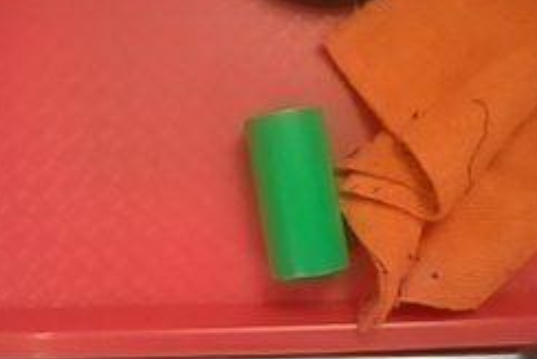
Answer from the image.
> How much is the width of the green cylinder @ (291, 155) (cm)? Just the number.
3
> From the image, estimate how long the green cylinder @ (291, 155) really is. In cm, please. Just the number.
6
